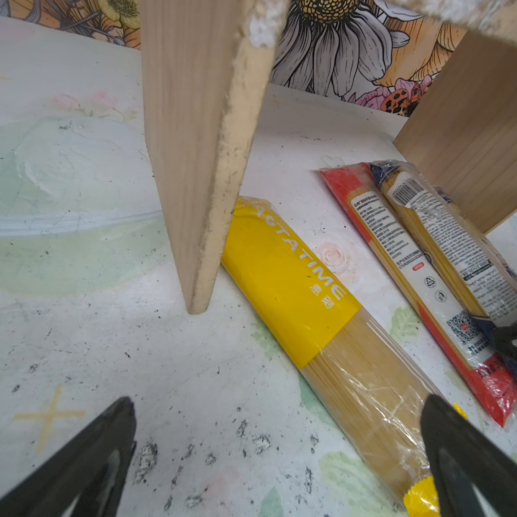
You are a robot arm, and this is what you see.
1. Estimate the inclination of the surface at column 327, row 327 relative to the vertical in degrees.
86
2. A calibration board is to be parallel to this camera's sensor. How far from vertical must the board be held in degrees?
53
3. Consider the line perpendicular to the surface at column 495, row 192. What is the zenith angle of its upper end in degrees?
88
